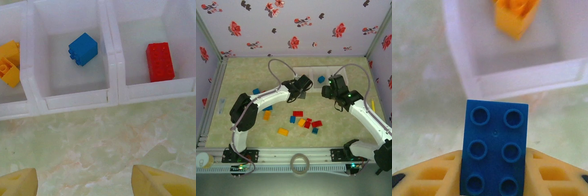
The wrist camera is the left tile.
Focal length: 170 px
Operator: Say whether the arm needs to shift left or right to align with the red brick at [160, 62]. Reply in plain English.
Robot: From what I can see, right.
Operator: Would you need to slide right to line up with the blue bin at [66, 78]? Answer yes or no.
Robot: no
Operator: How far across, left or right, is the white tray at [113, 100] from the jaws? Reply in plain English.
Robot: Roughly 4.5 centimeters right for the white tray at [113, 100].
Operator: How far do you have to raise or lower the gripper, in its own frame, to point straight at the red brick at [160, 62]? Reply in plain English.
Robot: Jog 2.3 centimeters up.
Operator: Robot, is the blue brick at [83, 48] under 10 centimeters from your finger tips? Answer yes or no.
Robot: no
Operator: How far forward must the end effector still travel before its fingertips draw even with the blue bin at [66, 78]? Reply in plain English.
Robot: Around 23.6 centimeters to go.
